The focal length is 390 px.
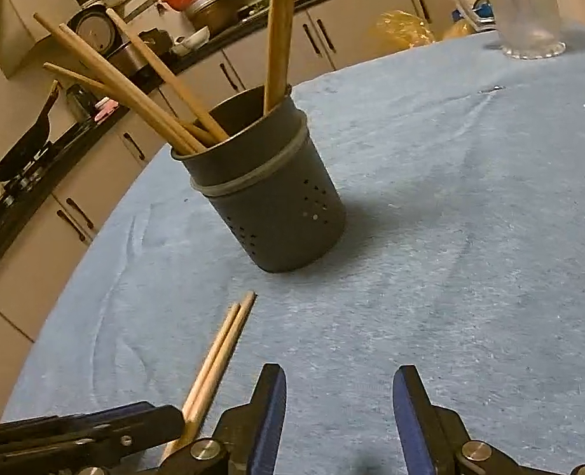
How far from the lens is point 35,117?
1489 millimetres

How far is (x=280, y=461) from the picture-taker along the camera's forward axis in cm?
16.0

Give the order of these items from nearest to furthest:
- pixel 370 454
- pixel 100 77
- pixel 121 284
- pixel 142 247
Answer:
pixel 370 454 → pixel 100 77 → pixel 121 284 → pixel 142 247

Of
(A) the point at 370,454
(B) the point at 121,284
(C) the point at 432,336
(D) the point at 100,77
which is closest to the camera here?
(A) the point at 370,454

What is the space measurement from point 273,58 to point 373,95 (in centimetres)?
24.6

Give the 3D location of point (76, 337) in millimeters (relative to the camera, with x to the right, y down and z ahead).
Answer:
(-218, 93, 338)

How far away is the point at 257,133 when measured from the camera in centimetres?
19.6

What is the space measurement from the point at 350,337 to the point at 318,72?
4.608 ft

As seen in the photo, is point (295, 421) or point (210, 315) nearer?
point (295, 421)

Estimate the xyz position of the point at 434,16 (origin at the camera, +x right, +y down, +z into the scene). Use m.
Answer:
(0.473, -0.799, 1.159)

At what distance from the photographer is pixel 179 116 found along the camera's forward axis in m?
1.643

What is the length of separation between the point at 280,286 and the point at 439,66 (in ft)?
1.079

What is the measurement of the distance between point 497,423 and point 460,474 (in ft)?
0.251

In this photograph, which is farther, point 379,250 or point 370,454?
point 379,250

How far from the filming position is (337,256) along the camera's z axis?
0.800ft

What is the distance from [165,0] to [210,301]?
6.112 ft

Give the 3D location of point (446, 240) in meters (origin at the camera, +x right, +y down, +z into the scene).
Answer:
(0.087, 0.000, 0.211)

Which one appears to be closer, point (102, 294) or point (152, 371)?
point (152, 371)

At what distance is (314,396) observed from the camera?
0.178 metres

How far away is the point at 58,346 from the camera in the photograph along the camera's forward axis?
1.129 feet

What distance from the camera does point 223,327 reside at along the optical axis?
0.239 metres

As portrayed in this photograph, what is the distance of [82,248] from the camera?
109.6 centimetres

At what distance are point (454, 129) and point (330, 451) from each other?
25.7 centimetres
